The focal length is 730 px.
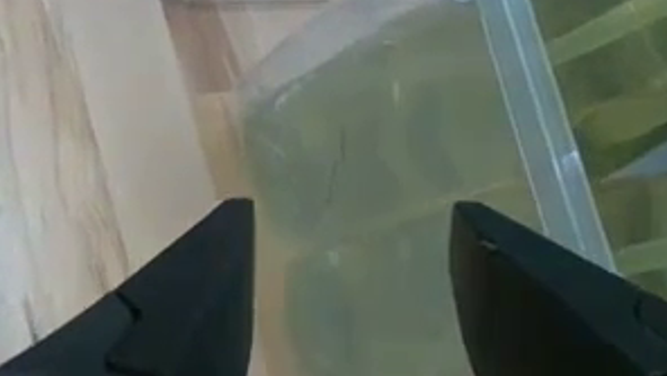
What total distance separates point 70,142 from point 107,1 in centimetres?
6.1

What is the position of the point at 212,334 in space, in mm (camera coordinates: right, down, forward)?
(-12, 15, 76)

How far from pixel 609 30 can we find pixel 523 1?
26 mm

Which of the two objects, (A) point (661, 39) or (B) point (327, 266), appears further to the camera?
(B) point (327, 266)

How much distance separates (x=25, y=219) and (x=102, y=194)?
0.028 m

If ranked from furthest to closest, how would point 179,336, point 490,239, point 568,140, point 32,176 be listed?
point 32,176 → point 568,140 → point 490,239 → point 179,336

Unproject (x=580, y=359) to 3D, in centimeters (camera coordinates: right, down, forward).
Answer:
(2.3, 1.6, 7.3)

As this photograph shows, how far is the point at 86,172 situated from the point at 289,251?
0.083 metres

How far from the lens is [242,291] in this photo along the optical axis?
9.0 centimetres

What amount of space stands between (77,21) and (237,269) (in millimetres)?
207

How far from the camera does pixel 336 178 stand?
0.866 feet

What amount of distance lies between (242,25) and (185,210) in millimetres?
90

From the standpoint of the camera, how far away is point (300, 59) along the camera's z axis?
277mm

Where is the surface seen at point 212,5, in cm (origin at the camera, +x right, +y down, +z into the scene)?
(-5.2, -7.8, 30.6)

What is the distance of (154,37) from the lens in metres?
0.282

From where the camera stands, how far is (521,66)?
178 mm

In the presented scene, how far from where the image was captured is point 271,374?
279 millimetres

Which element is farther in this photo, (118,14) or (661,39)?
(118,14)

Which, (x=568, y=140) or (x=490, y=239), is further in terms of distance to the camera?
(x=568, y=140)

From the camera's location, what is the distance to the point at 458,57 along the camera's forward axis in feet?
0.666

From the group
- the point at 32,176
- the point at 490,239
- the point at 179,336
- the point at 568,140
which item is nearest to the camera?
the point at 179,336

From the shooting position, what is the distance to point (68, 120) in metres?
0.250

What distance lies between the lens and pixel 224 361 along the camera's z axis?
0.082 metres
